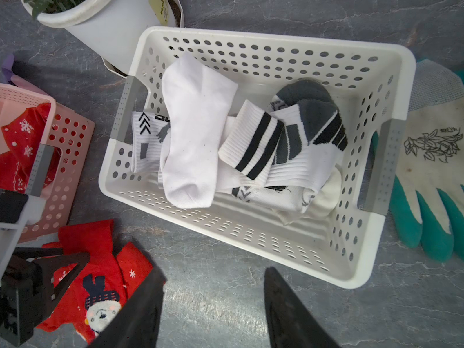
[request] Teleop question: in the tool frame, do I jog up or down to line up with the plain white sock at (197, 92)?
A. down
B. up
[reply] B
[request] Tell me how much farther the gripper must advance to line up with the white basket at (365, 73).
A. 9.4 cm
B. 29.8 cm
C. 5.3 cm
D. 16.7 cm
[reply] D
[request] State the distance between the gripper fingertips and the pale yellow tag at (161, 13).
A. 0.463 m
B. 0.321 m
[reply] B
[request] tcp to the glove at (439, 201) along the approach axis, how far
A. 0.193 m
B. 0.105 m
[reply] B
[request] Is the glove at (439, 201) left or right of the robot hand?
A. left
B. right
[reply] B
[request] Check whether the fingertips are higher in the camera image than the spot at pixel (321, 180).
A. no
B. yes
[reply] A
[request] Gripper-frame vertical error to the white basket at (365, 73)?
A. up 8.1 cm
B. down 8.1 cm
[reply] A
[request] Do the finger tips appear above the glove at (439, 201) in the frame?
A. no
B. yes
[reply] A
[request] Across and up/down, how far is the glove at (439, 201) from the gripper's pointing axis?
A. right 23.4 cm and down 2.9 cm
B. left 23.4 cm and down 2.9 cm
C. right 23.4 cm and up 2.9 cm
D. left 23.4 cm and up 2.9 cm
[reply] A
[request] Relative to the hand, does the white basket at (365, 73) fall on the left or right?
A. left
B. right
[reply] B
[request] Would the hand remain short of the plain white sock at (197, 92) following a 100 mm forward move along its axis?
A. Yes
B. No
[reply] A
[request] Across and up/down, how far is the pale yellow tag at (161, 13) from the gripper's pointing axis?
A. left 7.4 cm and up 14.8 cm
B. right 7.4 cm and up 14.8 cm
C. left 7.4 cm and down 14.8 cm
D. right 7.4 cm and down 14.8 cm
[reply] A
